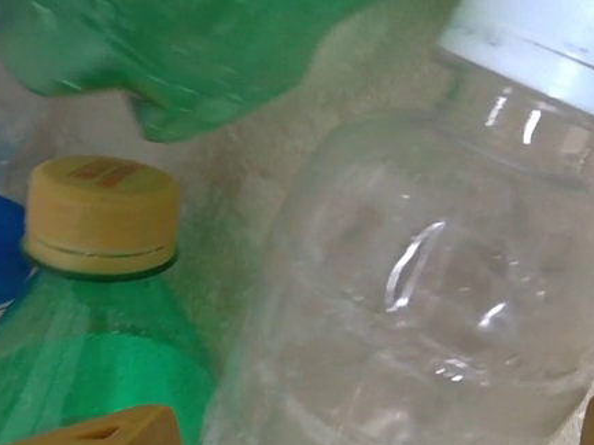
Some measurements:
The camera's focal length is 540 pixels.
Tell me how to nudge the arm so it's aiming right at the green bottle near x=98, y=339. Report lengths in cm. The alignment correction needed for the green bottle near x=98, y=339 in the gripper frame is 5.9 centimeters to the left and 0.1 centimeters up.
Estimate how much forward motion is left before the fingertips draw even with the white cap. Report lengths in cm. The forward offset of the white cap from the gripper's fingertips along the tool axis is 0.7 centimeters.
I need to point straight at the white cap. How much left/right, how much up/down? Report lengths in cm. To aim the arm at the white cap, jog it 2.5 centimeters to the right and 6.7 centimeters up.
